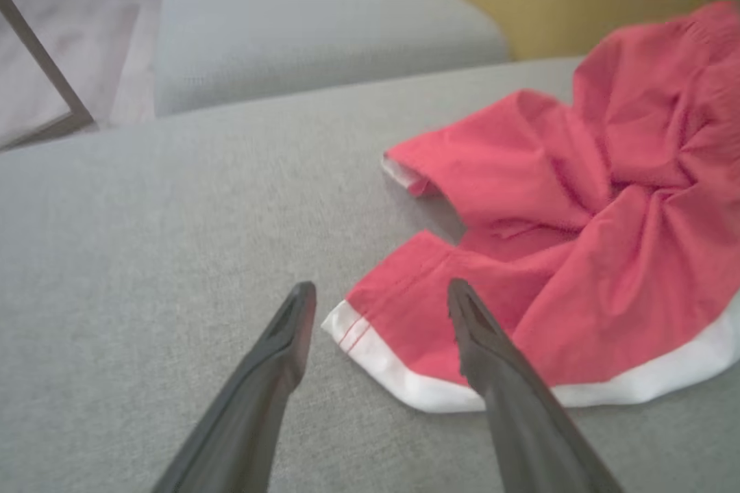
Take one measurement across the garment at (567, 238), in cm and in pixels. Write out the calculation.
Actual size ≈ 15.5 cm
Edge pixels: (497, 102), (651, 398)
Apparent size = √((651 - 497)² + (398 - 102)²) = 334 px
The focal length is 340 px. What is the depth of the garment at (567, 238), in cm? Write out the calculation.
Distance = focal length × actual size / apparent size = 340 × 15.5 / 334 = 15.8 cm
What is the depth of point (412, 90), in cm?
30.8
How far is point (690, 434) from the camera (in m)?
0.137
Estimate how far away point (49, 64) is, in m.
0.789
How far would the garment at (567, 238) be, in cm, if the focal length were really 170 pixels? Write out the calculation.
Distance = focal length × actual size / apparent size = 170 × 15.5 / 334 = 7.9 cm
